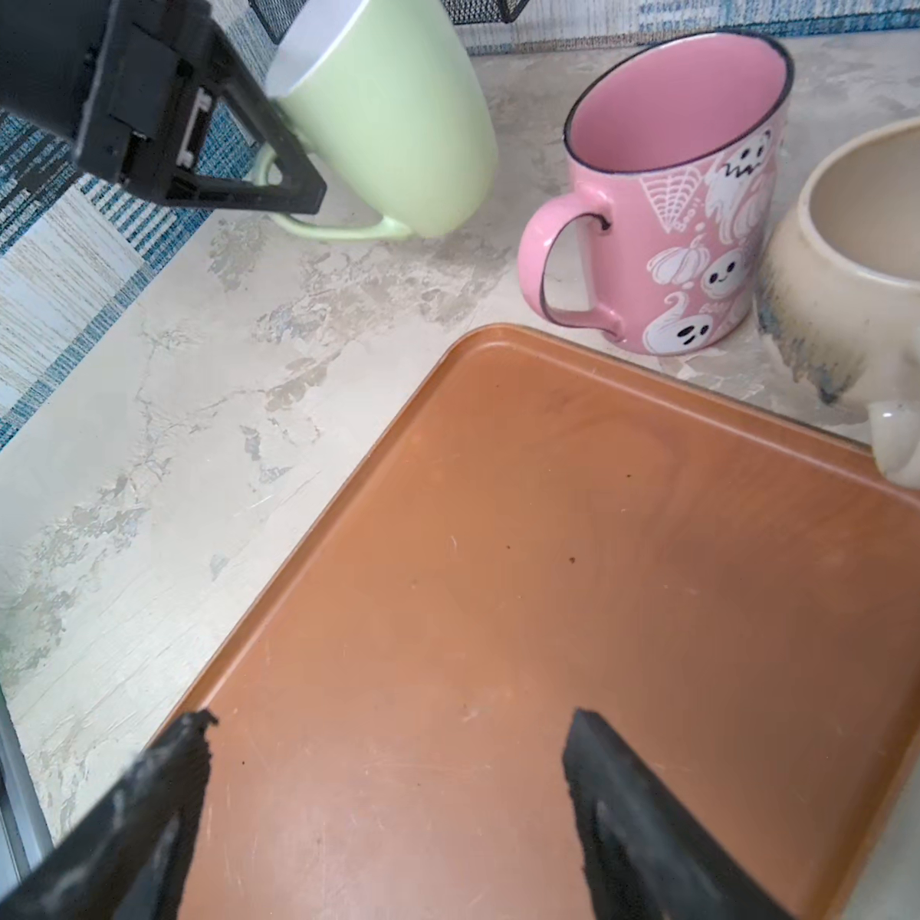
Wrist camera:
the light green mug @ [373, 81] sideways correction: 0.1 inches to the left
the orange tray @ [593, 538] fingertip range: 7.8 inches
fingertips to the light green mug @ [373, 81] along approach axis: 7.9 inches
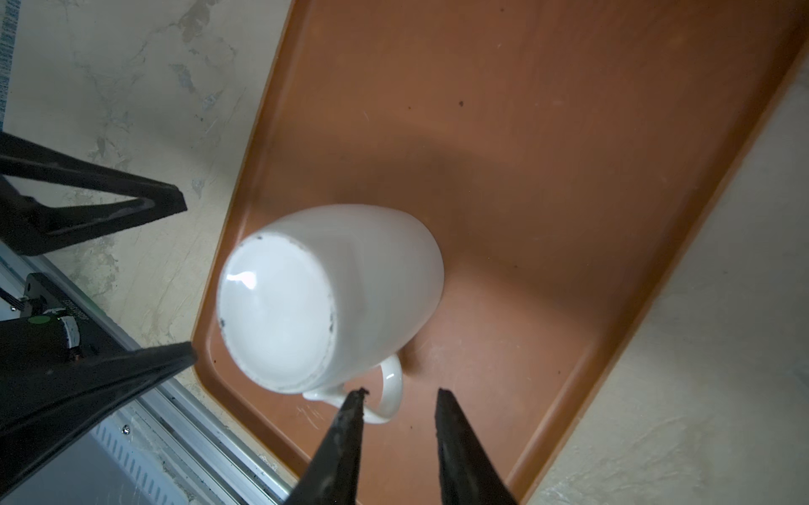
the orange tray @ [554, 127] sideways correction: 3.4 inches to the right
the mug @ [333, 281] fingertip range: 1.8 inches
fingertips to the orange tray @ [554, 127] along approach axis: 4.1 inches
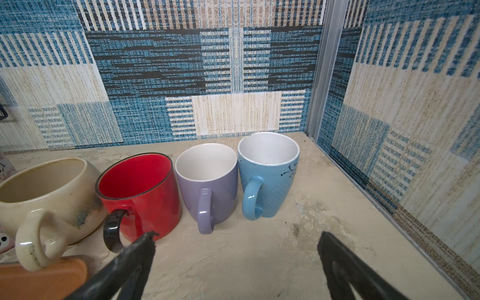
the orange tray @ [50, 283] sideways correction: 8.1 inches to the left
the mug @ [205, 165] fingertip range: 7.3 inches
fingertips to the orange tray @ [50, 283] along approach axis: 1.8 inches
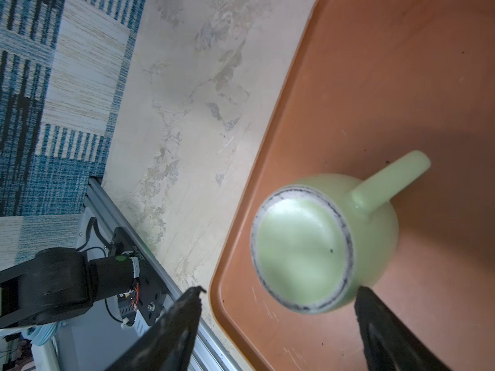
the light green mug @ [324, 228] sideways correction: 0.9 inches to the right
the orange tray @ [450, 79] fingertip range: 7.5 inches
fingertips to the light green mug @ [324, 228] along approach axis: 0.6 inches
